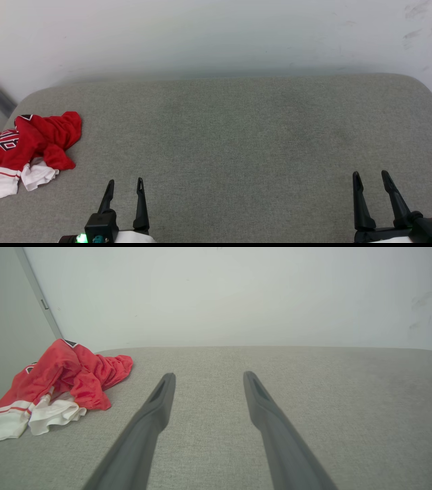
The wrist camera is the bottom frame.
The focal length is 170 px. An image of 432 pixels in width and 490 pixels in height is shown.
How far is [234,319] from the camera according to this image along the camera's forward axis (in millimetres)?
639

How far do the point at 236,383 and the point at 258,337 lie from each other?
0.401 metres

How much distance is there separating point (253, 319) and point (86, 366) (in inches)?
20.85

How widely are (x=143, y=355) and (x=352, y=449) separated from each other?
0.454 metres

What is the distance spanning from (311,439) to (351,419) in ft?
0.259

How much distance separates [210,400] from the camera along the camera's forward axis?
0.940 feet

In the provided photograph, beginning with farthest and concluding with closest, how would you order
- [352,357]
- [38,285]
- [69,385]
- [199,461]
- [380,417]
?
[38,285] → [352,357] → [69,385] → [380,417] → [199,461]

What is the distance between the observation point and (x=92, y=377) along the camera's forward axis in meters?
0.277

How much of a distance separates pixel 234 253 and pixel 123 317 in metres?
0.467

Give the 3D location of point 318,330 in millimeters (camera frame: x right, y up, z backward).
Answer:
(394, 146, -646)

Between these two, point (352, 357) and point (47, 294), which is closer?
point (352, 357)

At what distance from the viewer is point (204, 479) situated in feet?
0.623

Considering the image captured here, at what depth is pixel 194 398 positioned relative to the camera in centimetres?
29.2

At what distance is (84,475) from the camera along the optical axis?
194mm

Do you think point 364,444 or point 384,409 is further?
point 384,409

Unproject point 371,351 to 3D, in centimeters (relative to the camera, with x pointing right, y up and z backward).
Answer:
(42.3, 4.6, -44.8)

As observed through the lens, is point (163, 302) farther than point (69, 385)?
Yes

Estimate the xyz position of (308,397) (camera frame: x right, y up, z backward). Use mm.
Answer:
(154, -49, -287)

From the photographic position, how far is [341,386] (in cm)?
31.0

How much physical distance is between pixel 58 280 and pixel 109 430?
2.236 ft

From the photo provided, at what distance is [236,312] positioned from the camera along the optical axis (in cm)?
62.7

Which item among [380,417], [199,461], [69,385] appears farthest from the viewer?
[69,385]

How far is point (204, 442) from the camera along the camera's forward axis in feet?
0.742
